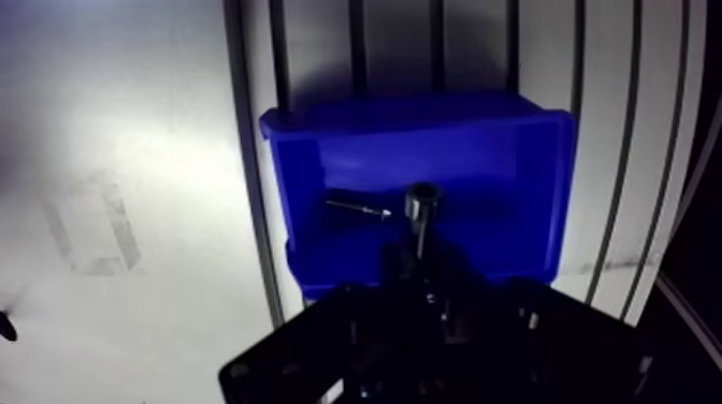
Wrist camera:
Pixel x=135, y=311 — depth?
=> 341 millimeters.
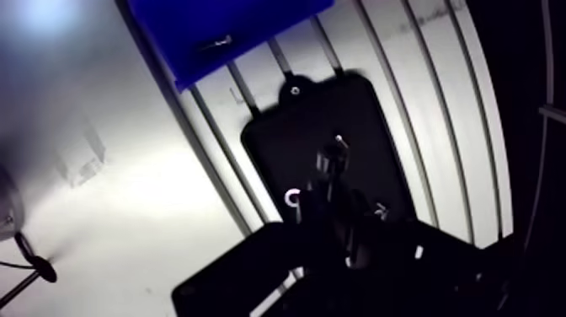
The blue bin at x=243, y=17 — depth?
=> 309 millimeters.
